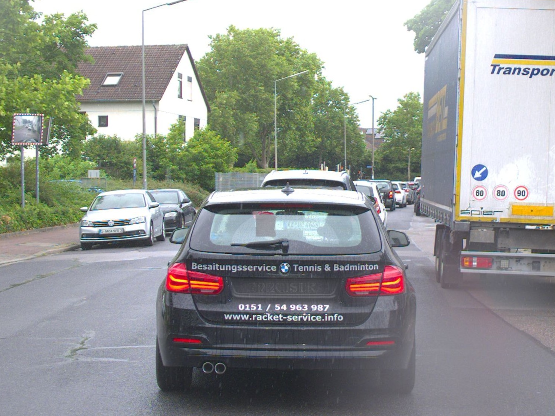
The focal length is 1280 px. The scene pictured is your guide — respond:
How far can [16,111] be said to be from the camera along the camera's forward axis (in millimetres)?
37457

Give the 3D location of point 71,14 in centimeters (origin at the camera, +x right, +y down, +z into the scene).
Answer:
(-646, -603, 4027)

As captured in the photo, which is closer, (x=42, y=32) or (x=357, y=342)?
(x=357, y=342)

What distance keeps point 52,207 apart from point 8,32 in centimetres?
614

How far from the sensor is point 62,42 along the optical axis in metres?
40.3

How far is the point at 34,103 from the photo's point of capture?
3838cm

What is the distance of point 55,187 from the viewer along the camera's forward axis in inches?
1819

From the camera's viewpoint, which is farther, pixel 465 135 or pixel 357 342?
pixel 465 135

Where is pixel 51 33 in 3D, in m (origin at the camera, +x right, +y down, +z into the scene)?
(-6.90, -5.30, 39.42)

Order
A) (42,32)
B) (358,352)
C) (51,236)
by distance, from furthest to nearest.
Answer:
(42,32) > (51,236) > (358,352)

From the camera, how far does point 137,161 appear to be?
230 ft

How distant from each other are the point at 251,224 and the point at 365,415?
2136 mm

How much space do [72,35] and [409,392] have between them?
132ft

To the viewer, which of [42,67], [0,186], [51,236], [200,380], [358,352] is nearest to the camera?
[358,352]

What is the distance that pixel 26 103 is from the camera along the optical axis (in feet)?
126

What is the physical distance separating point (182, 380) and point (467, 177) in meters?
7.50

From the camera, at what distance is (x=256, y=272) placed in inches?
316

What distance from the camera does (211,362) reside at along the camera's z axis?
7.95 metres

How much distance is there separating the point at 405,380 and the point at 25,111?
31.1 meters

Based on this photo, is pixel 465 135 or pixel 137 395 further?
pixel 465 135

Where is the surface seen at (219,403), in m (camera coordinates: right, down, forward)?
(-0.37, 1.24, 8.23)

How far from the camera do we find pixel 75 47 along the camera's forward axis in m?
47.9

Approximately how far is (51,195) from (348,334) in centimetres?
3878
